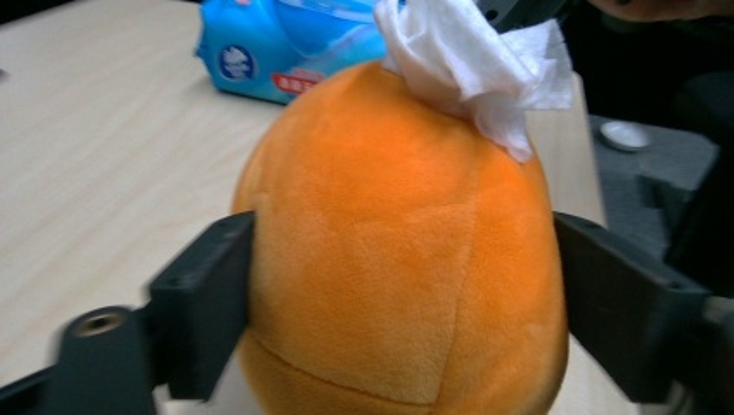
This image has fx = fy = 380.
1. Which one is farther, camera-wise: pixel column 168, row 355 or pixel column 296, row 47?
Pixel column 296, row 47.
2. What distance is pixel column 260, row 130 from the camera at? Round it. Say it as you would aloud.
Twenty-nine centimetres.
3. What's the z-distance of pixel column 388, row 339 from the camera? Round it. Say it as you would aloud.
Seven centimetres.
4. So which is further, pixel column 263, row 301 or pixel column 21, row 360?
Pixel column 21, row 360.
